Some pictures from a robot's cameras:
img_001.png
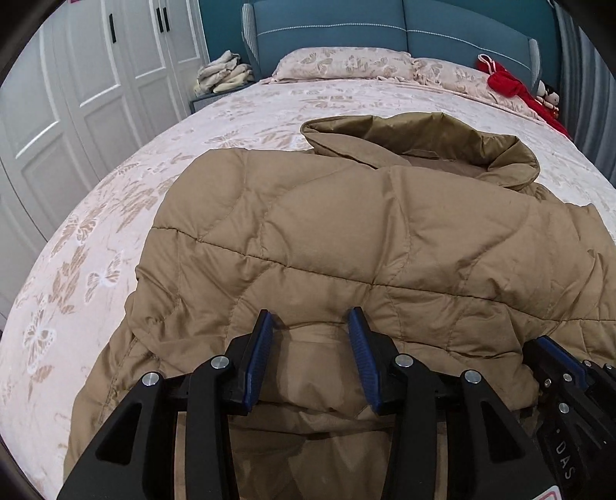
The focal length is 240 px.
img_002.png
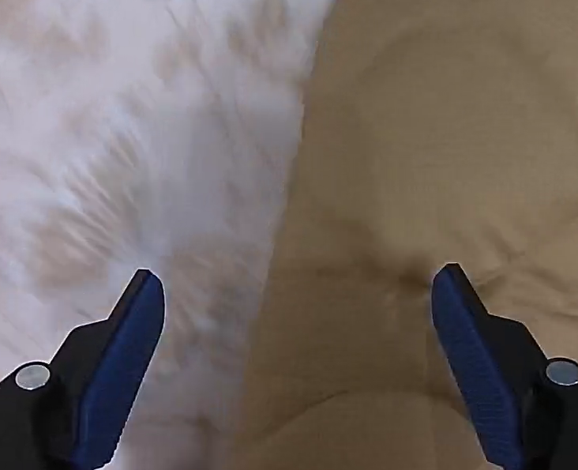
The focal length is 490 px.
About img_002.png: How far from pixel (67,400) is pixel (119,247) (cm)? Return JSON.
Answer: {"result_cm": 11.0}
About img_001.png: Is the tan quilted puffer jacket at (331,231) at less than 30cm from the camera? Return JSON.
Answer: {"result": true}
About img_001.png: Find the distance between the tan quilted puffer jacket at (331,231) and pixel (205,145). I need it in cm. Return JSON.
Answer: {"result_cm": 36.8}
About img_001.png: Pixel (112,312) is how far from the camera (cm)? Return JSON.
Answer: {"result_cm": 15.0}
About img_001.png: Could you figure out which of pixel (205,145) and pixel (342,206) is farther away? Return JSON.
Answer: {"result": "pixel (205,145)"}
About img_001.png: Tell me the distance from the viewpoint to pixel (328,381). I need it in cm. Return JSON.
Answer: {"result_cm": 9.7}
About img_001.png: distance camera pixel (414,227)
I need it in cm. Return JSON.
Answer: {"result_cm": 11.4}
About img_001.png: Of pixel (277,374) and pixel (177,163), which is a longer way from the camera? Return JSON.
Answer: {"result": "pixel (177,163)"}
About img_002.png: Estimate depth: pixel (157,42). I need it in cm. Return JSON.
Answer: {"result_cm": 20.3}
